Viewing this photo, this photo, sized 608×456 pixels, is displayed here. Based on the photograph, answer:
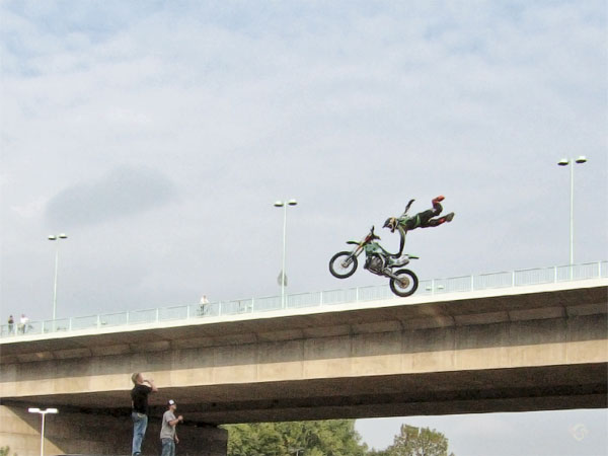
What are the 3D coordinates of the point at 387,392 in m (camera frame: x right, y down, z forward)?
(4.25, 8.38, 54.81)

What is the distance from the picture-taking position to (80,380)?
192 feet

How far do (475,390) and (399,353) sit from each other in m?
8.13

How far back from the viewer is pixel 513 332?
44438 millimetres

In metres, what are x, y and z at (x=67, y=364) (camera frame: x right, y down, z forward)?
(-13.06, 7.53, 59.47)

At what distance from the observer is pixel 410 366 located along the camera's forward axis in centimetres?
4709

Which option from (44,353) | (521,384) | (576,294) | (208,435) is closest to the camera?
(576,294)

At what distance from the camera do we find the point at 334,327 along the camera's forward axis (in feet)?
162

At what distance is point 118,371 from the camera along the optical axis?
2254 inches

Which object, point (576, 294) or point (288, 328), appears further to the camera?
point (288, 328)

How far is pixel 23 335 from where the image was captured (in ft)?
193

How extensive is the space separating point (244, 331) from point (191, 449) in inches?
941

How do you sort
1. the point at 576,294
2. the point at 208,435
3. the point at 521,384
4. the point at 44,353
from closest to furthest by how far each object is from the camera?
the point at 576,294 < the point at 521,384 < the point at 44,353 < the point at 208,435

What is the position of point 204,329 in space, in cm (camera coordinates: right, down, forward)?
(-486, 496, 5241)

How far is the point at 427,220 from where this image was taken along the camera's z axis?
39.4 meters

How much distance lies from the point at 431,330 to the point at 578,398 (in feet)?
36.4

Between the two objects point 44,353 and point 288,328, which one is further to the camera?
point 44,353

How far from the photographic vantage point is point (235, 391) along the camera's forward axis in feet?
184

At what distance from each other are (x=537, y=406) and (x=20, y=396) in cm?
2886

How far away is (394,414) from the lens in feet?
214

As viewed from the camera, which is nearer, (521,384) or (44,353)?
(521,384)

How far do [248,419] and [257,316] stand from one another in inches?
976

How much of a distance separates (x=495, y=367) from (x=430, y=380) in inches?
210
